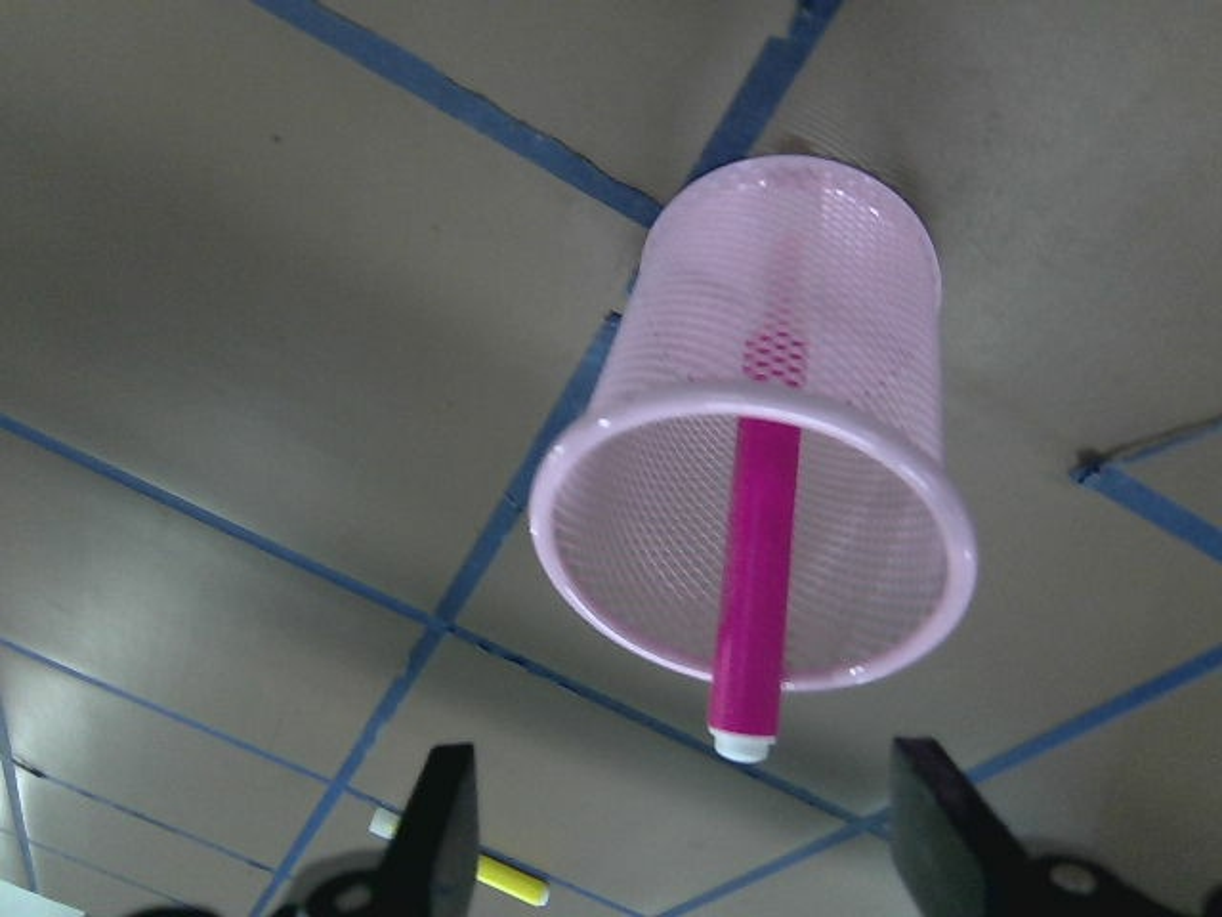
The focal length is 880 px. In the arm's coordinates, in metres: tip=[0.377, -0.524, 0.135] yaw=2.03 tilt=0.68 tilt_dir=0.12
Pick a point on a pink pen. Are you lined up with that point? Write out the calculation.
Pink pen: pixel (762, 575)
Where the gripper would land if lowered vertically: (714, 636)
Gap right in the picture ≈ 0.008 m
Gap up in the picture ≈ 0.008 m
Picture right, in the arm's axes = (cos(yaw), sin(yaw)) = (cos(2.03), sin(2.03)) = (-0.443, 0.896)
Picture up, in the arm's axes = (-sin(yaw), cos(yaw)) = (-0.896, -0.443)
Move = gap right × picture right + gap up × picture up = 0.008 × (-0.443, 0.896) + 0.008 × (-0.896, -0.443) = (-0.011, 0.004) m
New position = tip + move = (0.377, -0.524) + (-0.011, 0.004) = (0.366, -0.520) m
Distance to move = √((-0.011)² + 0.004²) = 0.012 m
Lined up (within 0.02 m)? 0.012 < 0.02, so yes
